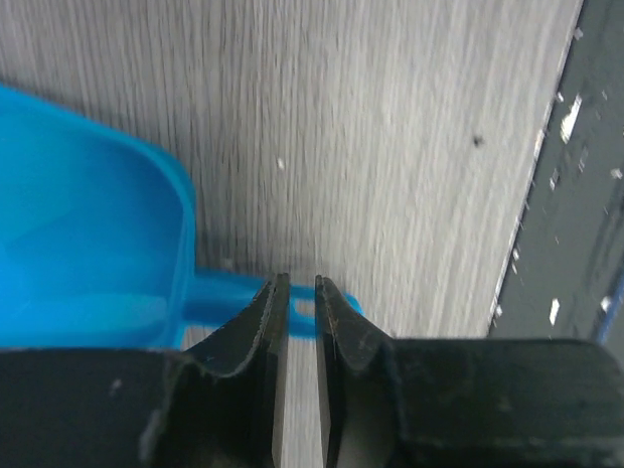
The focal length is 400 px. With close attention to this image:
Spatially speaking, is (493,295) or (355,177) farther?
(493,295)

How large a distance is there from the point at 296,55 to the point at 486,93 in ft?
0.243

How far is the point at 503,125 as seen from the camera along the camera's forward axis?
157 millimetres

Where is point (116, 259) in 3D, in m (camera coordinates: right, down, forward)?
(-0.080, 0.010, 0.161)

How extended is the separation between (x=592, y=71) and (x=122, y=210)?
190 millimetres

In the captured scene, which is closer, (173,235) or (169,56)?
(169,56)

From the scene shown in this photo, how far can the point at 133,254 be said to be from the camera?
6.33 inches

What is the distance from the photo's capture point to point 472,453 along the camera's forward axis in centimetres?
3.0

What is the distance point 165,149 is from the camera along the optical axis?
5.90 inches

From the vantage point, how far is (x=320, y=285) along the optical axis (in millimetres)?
126

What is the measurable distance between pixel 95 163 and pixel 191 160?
35mm

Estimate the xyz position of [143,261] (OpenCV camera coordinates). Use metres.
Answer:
(-0.070, 0.011, 0.162)

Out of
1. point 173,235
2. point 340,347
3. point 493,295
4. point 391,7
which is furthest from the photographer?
point 493,295

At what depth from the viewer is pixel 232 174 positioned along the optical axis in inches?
6.14

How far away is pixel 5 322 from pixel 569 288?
0.851 ft

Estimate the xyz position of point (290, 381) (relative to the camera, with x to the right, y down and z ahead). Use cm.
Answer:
(-1.1, 7.5, 20.0)

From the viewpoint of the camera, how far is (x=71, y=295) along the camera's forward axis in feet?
0.543

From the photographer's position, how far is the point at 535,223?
0.175 meters

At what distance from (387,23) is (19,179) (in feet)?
0.483

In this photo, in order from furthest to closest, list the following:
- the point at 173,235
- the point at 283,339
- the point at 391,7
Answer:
the point at 173,235 > the point at 391,7 > the point at 283,339

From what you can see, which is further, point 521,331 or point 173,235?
point 521,331

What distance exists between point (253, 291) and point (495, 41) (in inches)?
5.24

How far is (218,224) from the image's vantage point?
0.164 metres
